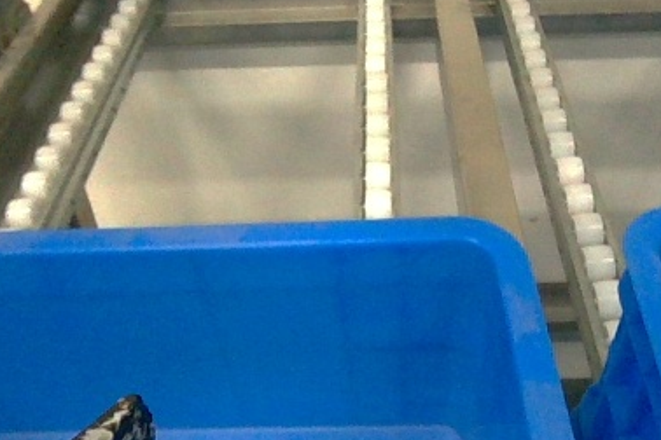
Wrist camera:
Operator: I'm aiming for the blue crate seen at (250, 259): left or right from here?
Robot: left
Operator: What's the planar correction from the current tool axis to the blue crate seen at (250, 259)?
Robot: left: 69 millimetres, then down: 90 millimetres
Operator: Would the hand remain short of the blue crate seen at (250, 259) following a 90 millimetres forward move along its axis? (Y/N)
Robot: Y
